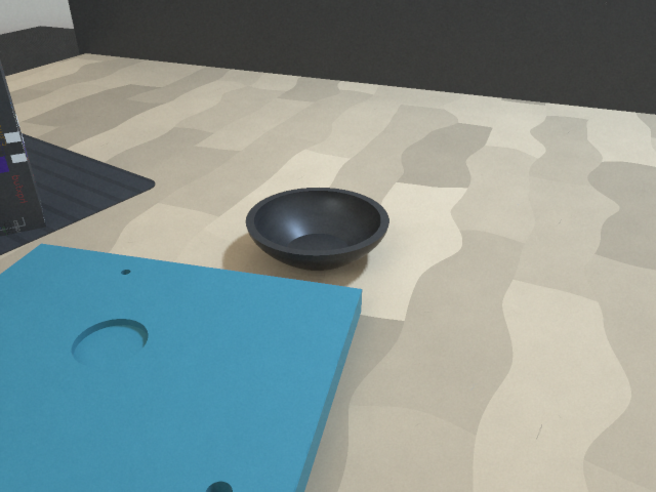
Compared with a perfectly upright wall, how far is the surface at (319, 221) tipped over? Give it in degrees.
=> 50 degrees.
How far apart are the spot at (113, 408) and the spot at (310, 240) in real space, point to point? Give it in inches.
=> 6.4 in.
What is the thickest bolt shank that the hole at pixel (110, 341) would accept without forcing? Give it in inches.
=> 1.3 in.
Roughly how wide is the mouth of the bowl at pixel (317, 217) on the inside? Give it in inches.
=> 2.9 in.
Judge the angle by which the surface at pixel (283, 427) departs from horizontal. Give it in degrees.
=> 0 degrees.
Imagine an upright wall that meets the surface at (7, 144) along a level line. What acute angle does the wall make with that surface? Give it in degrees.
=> 0 degrees.
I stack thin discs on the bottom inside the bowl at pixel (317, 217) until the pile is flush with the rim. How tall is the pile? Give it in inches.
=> 0.8 in.
